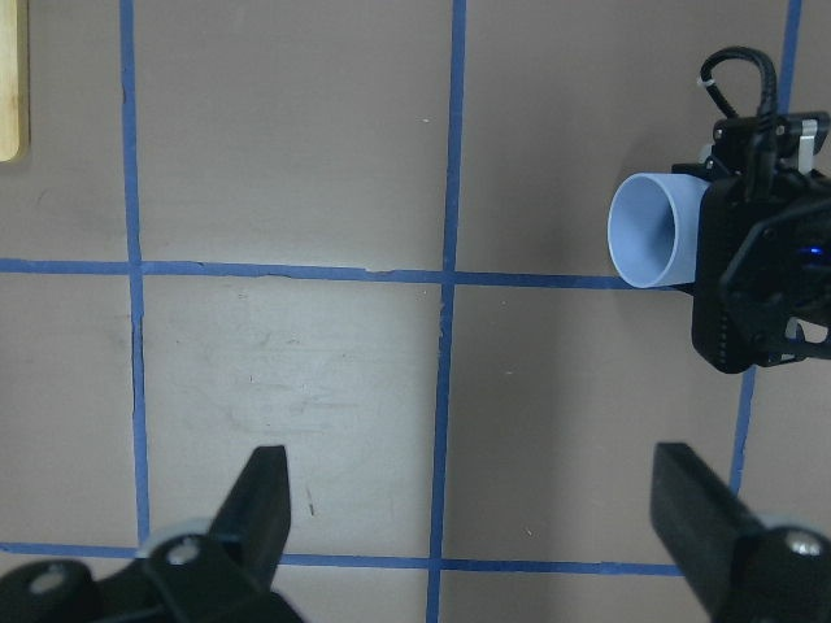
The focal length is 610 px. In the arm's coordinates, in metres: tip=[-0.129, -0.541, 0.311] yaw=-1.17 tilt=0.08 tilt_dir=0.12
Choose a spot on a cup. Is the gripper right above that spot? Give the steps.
Cup: at (655, 230)
Going straight down, the gripper lands at: (442, 307)
Offset right in the picture ≈ 0.148 m
Offset up in the picture ≈ 0.055 m
Picture right, in the arm's axes = (cos(yaw), sin(yaw)) = (cos(-1.17), sin(-1.17)) = (0.390, -0.921)
Picture up, in the arm's axes = (-sin(yaw), cos(yaw)) = (0.921, 0.390)
Move = offset right × picture right + offset up × picture up = 0.148 × (0.390, -0.921) + 0.055 × (0.921, 0.390) = (0.108, -0.115) m
Goal = tip + move = (-0.129, -0.541) + (0.108, -0.115) = (-0.021, -0.656) m
Length of the move = √(0.108² + (-0.115)²) = 0.158 m
Lined up (within 0.02 m)? 0.158 ≥ 0.02, so no
